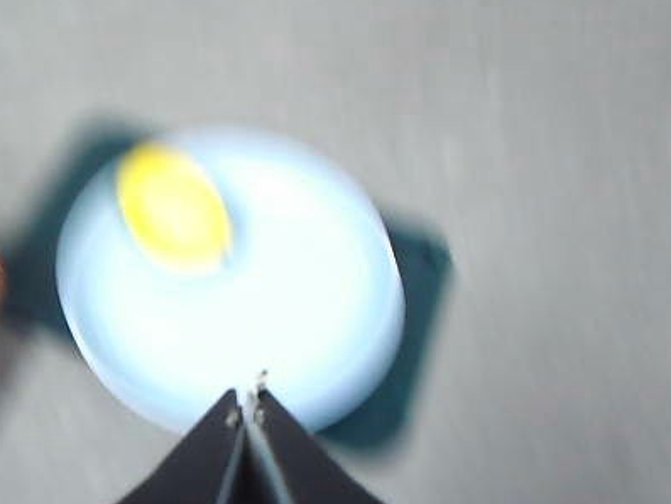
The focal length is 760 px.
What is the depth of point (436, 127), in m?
0.551
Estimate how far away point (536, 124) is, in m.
0.556
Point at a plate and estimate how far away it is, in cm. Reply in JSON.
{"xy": [267, 296], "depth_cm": 45.9}
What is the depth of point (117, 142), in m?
0.527
